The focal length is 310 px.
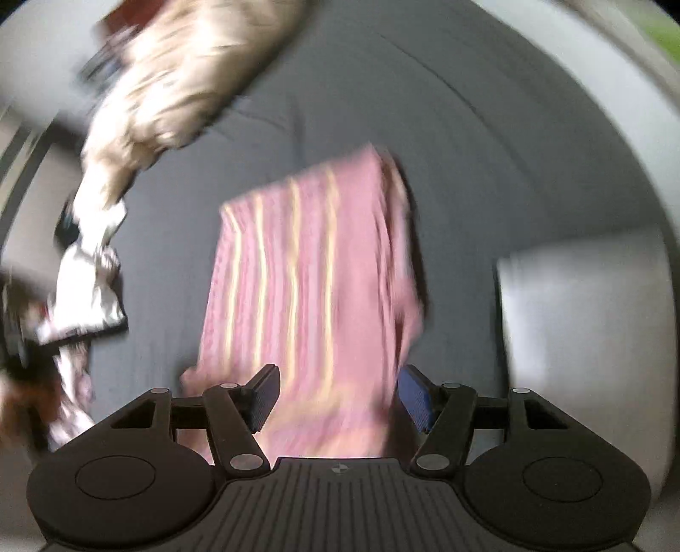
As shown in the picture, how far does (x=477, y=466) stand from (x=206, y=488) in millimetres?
52

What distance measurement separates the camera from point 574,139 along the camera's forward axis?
10.94 inches

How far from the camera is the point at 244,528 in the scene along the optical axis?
0.04m

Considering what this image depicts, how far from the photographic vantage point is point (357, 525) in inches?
1.61

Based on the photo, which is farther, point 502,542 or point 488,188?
point 488,188

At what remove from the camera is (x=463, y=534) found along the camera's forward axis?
1.44 inches

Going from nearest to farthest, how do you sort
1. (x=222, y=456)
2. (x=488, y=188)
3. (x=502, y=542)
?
1. (x=502, y=542)
2. (x=222, y=456)
3. (x=488, y=188)

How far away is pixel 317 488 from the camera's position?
50 millimetres

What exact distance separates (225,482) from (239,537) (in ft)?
0.05

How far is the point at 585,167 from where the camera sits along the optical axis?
263 mm

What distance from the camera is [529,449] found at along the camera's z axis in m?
0.05

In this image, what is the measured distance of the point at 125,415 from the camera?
68mm

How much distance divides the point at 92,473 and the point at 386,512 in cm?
5.7

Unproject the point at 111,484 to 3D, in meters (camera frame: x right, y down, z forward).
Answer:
(-0.043, 0.036, 0.040)

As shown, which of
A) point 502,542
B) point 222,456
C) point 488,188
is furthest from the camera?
point 488,188

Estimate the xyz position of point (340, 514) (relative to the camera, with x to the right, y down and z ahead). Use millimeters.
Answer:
(0, 37, 44)

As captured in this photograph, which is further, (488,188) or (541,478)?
(488,188)

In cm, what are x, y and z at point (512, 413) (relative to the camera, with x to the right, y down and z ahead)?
(4.6, 3.1, 7.1)

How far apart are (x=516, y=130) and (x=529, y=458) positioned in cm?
39.8

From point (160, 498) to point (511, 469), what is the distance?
6.6 centimetres

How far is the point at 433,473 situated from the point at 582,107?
0.49m

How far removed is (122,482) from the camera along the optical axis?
0.138 feet
